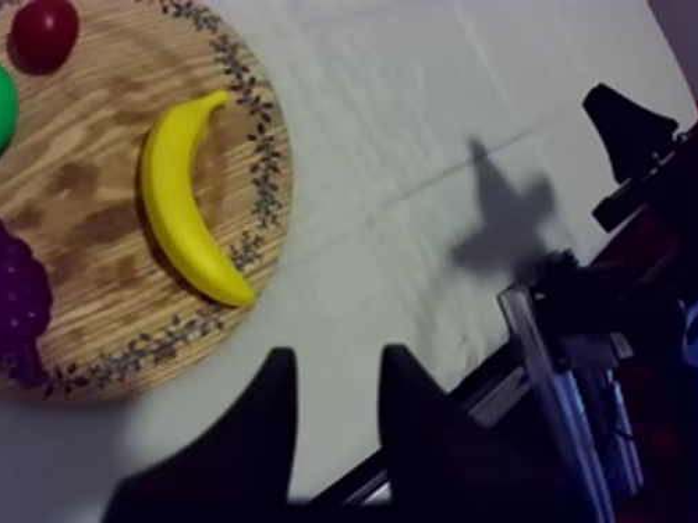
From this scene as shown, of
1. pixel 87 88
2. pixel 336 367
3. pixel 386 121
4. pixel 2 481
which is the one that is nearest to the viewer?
pixel 2 481

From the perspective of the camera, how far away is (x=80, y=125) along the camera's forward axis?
0.342 m

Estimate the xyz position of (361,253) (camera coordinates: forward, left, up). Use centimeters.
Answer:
(43.9, -1.0, 0.6)

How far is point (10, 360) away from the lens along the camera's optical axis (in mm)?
276

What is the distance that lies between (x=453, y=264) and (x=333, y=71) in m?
0.207

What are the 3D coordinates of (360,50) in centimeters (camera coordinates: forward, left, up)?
(48.9, -1.2, 20.2)

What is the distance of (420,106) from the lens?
0.507 m

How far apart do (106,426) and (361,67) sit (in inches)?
14.84

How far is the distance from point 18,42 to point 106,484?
313 millimetres

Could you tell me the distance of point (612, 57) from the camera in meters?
0.747

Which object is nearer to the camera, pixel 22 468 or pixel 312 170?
pixel 22 468

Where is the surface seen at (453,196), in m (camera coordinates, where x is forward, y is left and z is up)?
(0.499, -0.098, 0.061)

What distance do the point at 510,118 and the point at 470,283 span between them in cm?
21.1

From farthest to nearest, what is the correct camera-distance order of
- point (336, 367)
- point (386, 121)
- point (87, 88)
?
point (386, 121), point (336, 367), point (87, 88)

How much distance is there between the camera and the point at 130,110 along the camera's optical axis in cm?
36.1

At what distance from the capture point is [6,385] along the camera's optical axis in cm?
28.2

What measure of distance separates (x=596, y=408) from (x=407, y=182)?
30.1 cm

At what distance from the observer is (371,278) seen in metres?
0.438

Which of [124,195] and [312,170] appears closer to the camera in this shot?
[124,195]

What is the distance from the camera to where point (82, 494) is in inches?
11.95

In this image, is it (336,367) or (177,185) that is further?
(336,367)

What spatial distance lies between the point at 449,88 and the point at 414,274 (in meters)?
0.211

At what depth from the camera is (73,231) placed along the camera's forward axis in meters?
0.328
